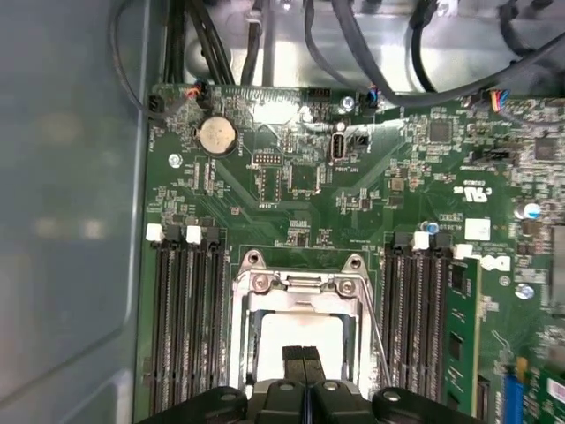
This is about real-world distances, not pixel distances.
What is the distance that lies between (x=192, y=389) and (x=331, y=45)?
0.21m

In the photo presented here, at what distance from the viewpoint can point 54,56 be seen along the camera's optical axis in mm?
120

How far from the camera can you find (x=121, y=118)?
6.70 inches

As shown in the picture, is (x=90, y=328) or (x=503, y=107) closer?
(x=90, y=328)

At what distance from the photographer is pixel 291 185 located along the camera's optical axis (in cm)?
19.4

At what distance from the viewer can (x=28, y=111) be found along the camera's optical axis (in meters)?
0.11

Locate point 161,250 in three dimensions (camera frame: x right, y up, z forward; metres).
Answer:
(-0.064, -0.019, 0.187)

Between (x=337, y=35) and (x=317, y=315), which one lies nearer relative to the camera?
(x=317, y=315)

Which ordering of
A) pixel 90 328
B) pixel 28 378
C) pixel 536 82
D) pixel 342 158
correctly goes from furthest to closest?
pixel 536 82
pixel 342 158
pixel 90 328
pixel 28 378

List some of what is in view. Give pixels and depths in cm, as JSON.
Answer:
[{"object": "motherboard socket", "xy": [299, 283], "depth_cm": 18.6}]

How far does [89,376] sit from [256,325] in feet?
0.27

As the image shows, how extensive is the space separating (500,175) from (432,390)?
12.3cm

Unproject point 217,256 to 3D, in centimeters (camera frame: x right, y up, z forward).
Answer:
(-3.4, -2.2, 19.1)

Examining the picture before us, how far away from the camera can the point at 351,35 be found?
0.14 metres

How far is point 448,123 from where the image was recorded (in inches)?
7.59

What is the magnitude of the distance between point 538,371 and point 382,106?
0.15m

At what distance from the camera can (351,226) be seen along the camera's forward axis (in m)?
0.19

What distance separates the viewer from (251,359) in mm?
189
